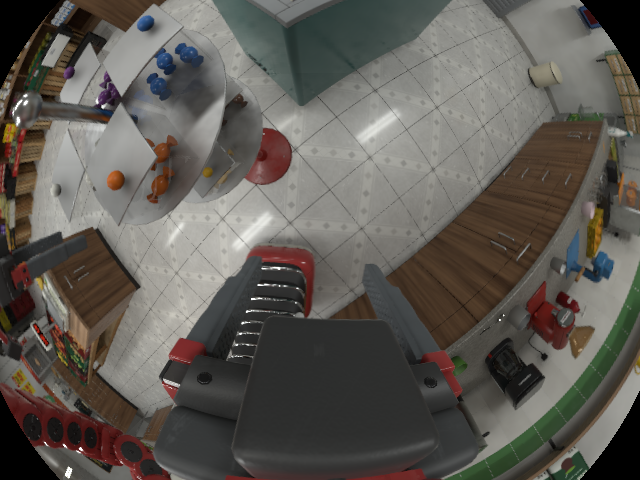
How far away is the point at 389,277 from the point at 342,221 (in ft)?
1.655

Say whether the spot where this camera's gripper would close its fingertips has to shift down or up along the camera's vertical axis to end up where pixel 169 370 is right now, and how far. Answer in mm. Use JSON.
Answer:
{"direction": "down", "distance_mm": 21}

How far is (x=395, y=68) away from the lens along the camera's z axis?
3.541ft

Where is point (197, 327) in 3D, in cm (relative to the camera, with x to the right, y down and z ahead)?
(-5.3, 3.8, 7.7)

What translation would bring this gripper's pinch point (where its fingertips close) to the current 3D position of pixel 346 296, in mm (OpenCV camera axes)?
(208, 409, 1420)

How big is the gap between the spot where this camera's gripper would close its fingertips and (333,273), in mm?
1376

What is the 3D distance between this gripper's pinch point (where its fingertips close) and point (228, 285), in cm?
7.1

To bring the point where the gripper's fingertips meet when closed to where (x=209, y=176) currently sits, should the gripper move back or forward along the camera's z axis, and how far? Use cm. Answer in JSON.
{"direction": "forward", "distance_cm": 22.4}

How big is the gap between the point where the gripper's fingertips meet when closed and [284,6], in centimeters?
66.9

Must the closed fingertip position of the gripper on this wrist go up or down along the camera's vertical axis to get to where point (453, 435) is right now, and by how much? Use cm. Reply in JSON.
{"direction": "down", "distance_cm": 2.6}

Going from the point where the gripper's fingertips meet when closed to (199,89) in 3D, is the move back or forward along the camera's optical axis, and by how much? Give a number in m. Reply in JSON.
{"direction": "forward", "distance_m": 0.061}

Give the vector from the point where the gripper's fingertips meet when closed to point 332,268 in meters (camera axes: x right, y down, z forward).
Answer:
(0.094, 0.180, 1.343)

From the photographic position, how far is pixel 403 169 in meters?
1.310

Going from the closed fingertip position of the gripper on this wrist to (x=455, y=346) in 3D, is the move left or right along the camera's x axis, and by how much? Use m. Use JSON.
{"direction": "right", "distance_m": 0.550}

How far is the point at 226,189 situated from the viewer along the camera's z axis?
518 mm

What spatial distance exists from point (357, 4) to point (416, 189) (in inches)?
47.15

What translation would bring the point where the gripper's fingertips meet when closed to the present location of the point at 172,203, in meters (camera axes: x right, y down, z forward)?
(-0.229, -0.082, 0.113)

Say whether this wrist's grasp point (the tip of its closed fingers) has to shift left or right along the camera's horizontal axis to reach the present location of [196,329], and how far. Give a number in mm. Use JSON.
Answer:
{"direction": "left", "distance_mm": 48}

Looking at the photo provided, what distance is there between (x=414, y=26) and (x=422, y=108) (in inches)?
23.51

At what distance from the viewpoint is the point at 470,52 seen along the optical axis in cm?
97.6
